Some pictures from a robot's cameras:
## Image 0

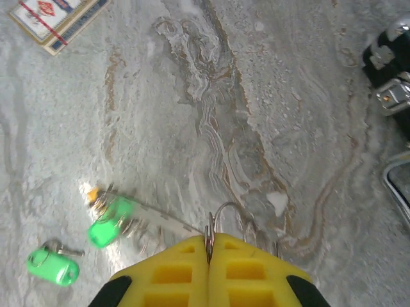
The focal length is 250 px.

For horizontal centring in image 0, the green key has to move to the right.
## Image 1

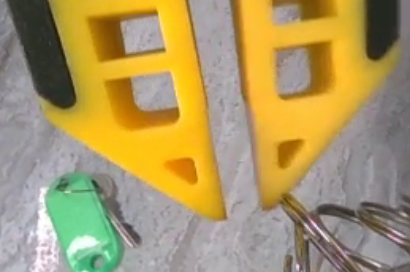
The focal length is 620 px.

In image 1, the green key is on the left.
